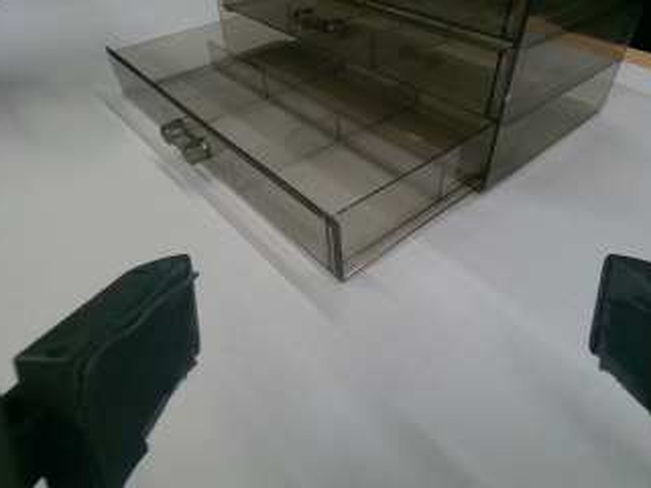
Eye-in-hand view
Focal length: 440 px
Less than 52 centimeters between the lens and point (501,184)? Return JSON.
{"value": true}
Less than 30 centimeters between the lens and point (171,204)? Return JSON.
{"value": true}
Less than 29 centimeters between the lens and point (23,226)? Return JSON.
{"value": true}
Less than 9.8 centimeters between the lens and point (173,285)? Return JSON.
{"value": true}
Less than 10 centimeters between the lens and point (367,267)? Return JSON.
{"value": false}
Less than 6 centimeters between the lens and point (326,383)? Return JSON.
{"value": false}
